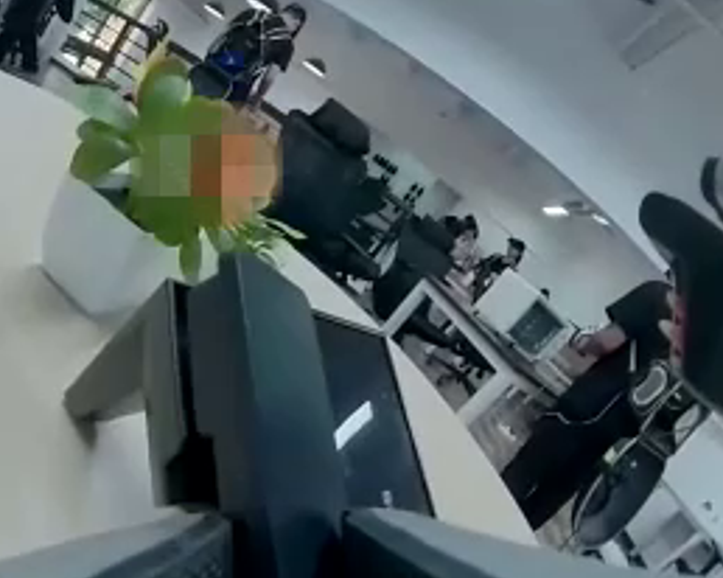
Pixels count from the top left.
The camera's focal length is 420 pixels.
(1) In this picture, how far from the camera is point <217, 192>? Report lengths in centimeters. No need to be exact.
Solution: 19 centimeters.
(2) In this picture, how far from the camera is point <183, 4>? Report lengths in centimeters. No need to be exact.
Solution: 468 centimeters.
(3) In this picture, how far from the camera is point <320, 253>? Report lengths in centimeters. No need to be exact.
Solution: 219 centimeters.
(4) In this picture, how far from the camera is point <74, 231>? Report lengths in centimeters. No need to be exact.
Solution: 21 centimeters.
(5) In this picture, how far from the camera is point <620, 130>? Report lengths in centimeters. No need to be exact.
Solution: 375 centimeters.
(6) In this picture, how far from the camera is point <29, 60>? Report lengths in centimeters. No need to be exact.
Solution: 283 centimeters.
